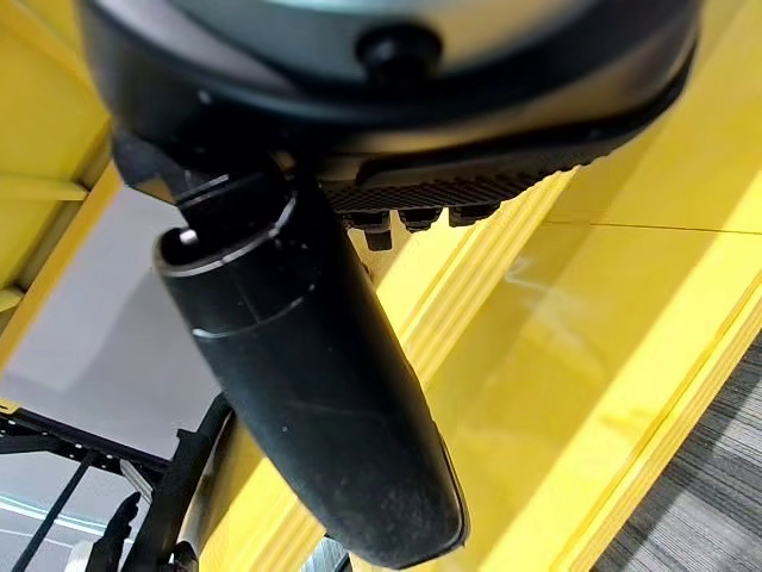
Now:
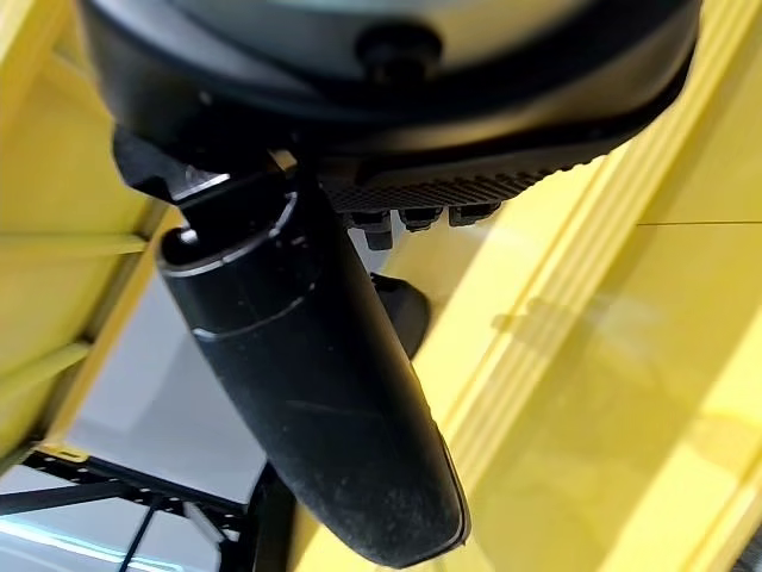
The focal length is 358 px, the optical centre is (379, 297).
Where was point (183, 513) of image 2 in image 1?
[120, 470]
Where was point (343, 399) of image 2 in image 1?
on the gripper
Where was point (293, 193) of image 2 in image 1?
on the gripper
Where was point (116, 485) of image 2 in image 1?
[47, 440]
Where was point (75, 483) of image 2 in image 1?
[3, 435]
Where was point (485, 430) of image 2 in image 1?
hidden
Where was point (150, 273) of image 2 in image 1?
[91, 223]
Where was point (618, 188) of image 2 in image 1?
hidden
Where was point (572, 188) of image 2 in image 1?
hidden
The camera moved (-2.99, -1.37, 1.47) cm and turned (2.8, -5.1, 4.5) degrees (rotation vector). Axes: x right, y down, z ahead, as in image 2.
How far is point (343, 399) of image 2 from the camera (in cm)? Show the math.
Match in image 1: it moves with the camera, so can't triangulate
Estimated depth ≈ 6.4 cm
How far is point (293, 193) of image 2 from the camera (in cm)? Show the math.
Match in image 1: it moves with the camera, so can't triangulate
Estimated depth ≈ 5.5 cm
